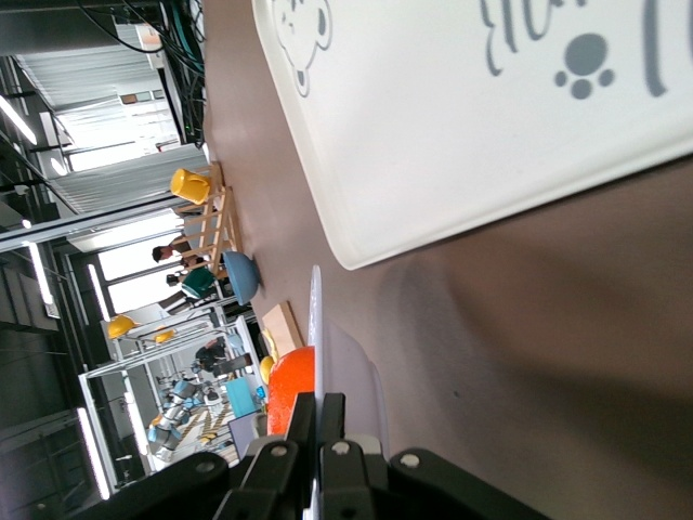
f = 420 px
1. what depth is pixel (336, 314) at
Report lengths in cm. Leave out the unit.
49.0
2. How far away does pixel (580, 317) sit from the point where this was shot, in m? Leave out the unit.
0.169
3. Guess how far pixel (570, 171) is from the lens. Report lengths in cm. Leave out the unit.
15.0
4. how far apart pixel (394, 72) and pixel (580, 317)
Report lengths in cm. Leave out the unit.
15.8
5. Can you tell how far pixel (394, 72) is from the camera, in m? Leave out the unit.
0.230
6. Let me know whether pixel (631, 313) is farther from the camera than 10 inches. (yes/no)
no
